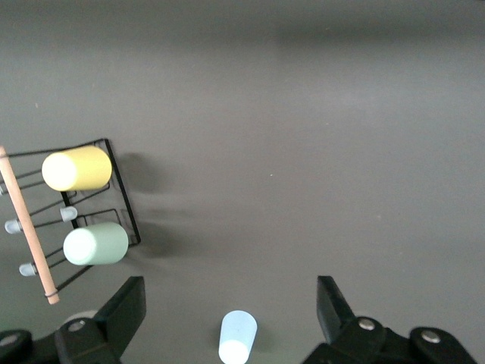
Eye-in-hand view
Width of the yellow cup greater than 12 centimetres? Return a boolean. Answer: false
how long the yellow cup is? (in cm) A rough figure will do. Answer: ~11 centimetres
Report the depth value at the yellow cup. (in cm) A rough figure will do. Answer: ~45 centimetres
